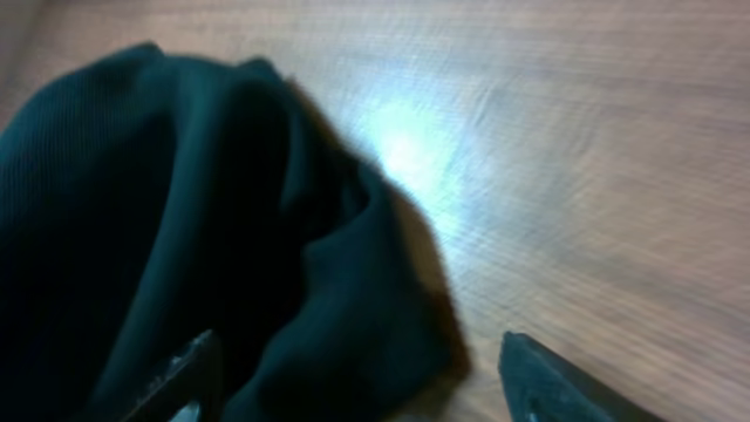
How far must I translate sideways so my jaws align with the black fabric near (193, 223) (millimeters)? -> Left by 59 millimeters.
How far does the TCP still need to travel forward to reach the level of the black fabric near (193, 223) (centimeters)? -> 4.0 centimeters.
